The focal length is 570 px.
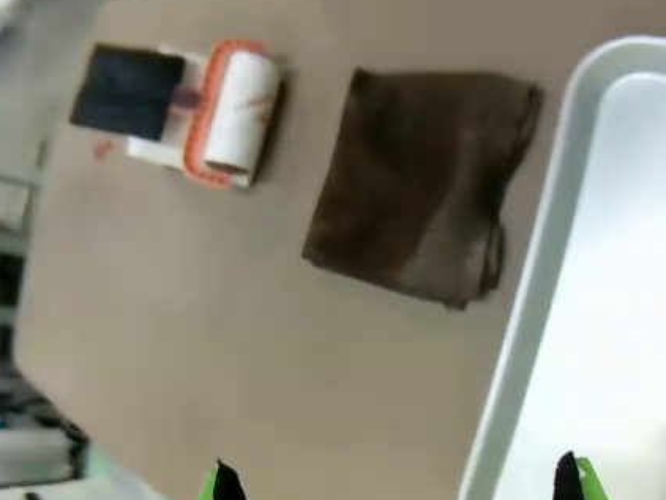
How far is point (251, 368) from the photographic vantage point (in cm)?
49.3

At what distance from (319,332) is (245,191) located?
16.0 cm

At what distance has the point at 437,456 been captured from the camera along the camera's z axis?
37.6 cm

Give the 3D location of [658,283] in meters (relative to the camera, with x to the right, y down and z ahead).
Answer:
(0.195, 0.017, 0.308)

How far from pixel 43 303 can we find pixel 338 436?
21.28 inches

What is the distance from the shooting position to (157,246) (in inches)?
23.79

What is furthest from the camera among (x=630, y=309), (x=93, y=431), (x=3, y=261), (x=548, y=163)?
(x=3, y=261)

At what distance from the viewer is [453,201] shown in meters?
0.383

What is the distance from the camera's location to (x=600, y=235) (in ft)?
1.095

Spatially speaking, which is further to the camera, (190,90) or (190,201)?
(190,201)

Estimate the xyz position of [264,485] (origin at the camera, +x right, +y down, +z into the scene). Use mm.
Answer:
(-61, 200, 464)

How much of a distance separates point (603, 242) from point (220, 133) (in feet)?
1.053

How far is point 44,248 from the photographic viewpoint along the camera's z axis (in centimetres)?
78.3

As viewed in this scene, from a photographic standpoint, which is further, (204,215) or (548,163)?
(204,215)

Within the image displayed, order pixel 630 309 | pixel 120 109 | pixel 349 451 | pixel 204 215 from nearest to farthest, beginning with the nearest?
pixel 630 309
pixel 349 451
pixel 120 109
pixel 204 215

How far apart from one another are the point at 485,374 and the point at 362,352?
100 millimetres

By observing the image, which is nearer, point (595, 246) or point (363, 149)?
point (595, 246)

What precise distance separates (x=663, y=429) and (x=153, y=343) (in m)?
0.483

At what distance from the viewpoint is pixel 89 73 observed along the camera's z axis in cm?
47.9

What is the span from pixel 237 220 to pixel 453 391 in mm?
262

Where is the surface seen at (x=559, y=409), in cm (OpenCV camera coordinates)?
(14.0, 9.8, 32.9)

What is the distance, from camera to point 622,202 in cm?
32.9

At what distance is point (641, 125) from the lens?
328mm
